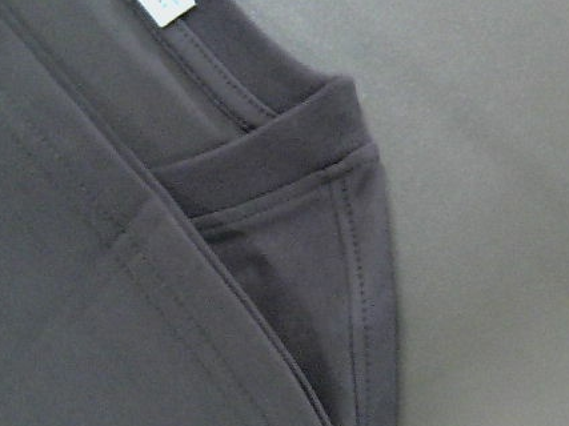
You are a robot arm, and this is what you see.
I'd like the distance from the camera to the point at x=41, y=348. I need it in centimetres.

Somewhere near 18.3 cm.

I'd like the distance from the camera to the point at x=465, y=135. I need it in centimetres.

Somewhere near 17.2 cm.

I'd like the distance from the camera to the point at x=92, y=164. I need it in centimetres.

Somewhere near 18.3 cm.

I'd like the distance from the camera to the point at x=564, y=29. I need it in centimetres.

Somewhere near 17.0 cm.

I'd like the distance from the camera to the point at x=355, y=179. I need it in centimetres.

Somewhere near 17.4 cm.

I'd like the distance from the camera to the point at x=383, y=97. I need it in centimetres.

Somewhere near 17.5 cm.

